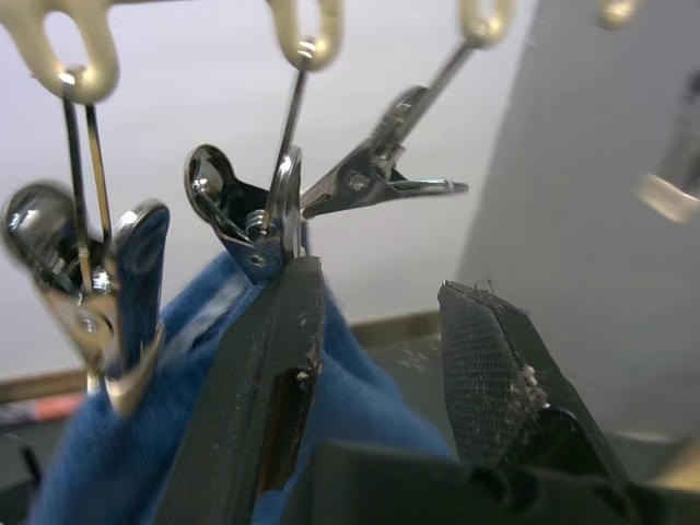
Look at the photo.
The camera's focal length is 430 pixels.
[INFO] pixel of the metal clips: x=268, y=218
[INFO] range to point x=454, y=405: 83 mm
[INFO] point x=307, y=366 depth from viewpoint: 66 mm
